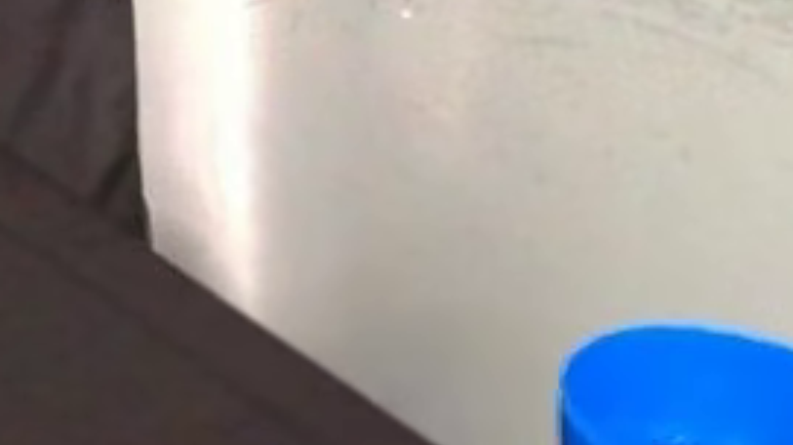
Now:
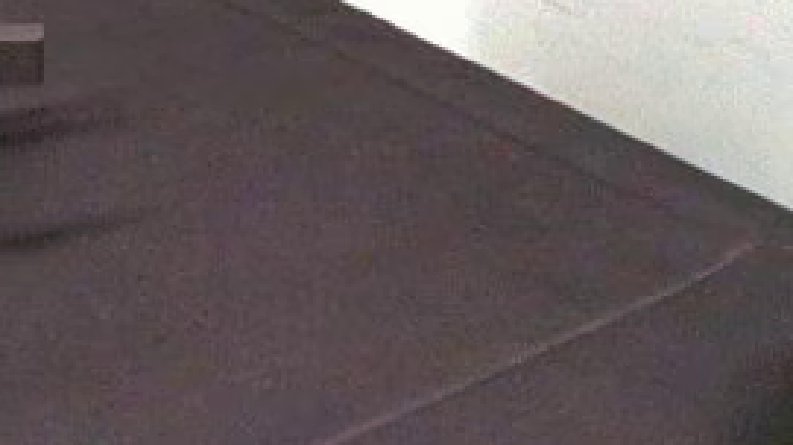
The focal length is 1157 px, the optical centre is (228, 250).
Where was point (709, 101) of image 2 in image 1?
[487, 284]
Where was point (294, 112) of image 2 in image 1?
[57, 377]
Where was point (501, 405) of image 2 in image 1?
out of view
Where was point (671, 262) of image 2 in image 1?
out of view
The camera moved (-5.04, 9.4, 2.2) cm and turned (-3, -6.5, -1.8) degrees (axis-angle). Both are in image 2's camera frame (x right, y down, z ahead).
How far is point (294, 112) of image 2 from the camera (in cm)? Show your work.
In image 1: (57, 377)
Lens distortion: small
Corrected for the turn = (57, 377) rotated by (3, 6.5, 1.8) degrees = (187, 312)
Shift in y = 312 - 112 = 200 px
Pixels from centre = 312 - 250 = 62 px
Depth = (focal length · move down - pixels from centre · move ahead) / shift = (1157 · 9.4 - 62 · 2.2) / 200 = (10875.8 - 136.4) / 200 = 10739.4 / 200 = 53.7 cm
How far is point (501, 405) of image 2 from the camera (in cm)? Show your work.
In image 1: out of view, so can't triangulate
Depth ≈ 34.5 cm
